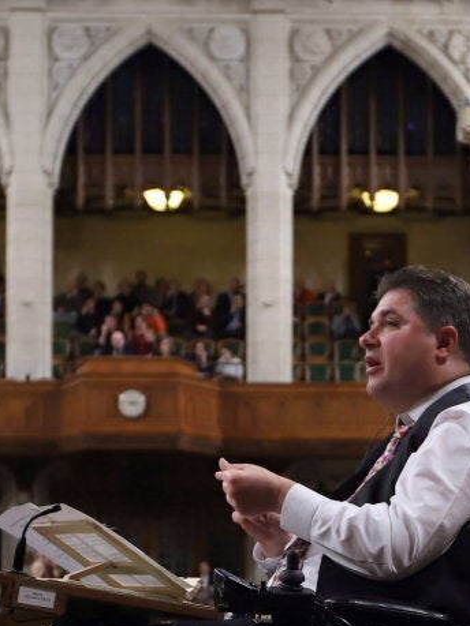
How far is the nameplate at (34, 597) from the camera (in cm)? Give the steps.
Opposite edges: (17, 594), (56, 601)
True size across the view ≈ 8.2 cm
Size in pixels = √((56 - 17)² + (601 - 594)²) = 40 px
Focal length ≈ 1750 px
Depth = focal length · true size / size in pixels = 1750 · 8.2 / 40 = 358.7 cm
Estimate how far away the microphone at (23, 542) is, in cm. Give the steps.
Opposite edges: (53, 503), (11, 571)
True size across the view ≈ 17.6 cm
Size in pixels = √((53 - 11)² + (571 - 503)²) = 80 px
Depth = focal length · true size / size in pixels = 1750 · 17.6 / 80 = 385.0 cm
